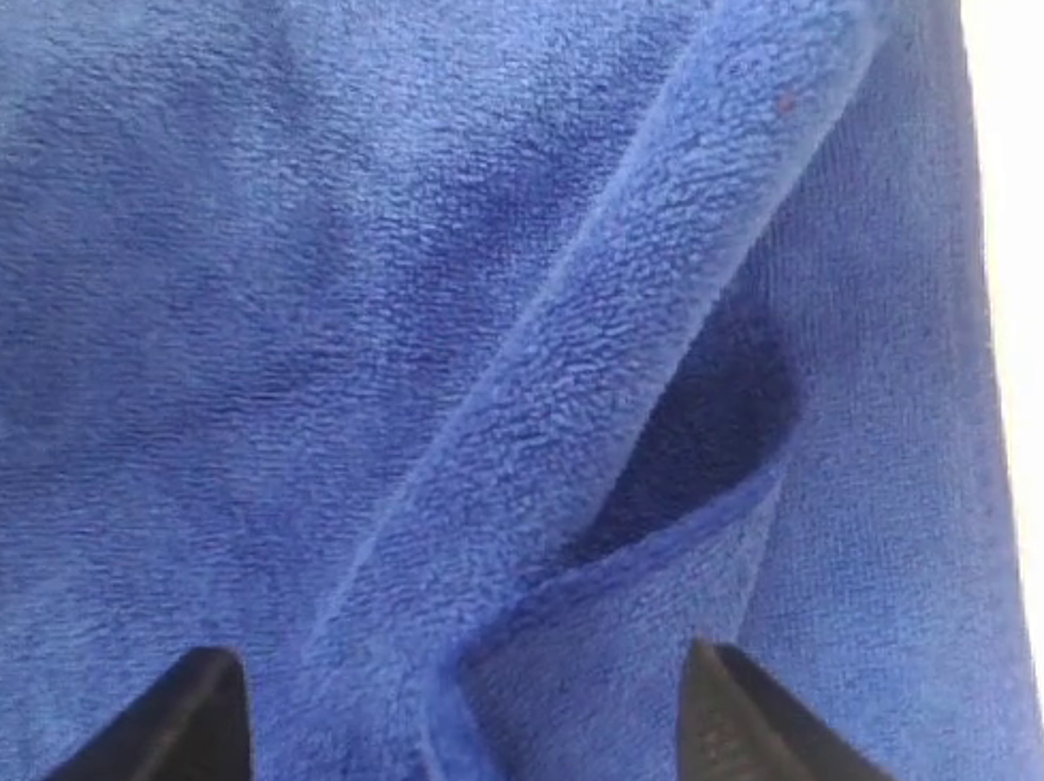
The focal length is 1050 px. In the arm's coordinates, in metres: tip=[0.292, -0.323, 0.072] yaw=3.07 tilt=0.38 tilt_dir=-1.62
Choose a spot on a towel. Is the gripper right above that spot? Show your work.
Towel: pixel (445, 348)
Spot straight below the gripper: (462, 659)
Offset right in the picture ~ -0.002 m
Offset up in the picture ~ 0.046 m
Picture right, in the arm's axes = (cos(yaw), sin(yaw)) = (cos(3.07), sin(3.07)) = (-0.997, 0.072)
Picture up, in the arm's axes = (-sin(yaw), cos(yaw)) = (-0.072, -0.997)
Move = offset right * picture right + offset up * picture up = -0.002 * (-0.997, 0.072) + 0.046 * (-0.072, -0.997) = (-0.001, -0.046) m
Target = tip + move = (0.292, -0.323) + (-0.001, -0.046) = (0.291, -0.369) m
Length of the move = sqrt((-0.001)**2 + (-0.046)**2) = 0.046 m
Lined up (within 0.02 m)? 0.046 >= 0.02, so no
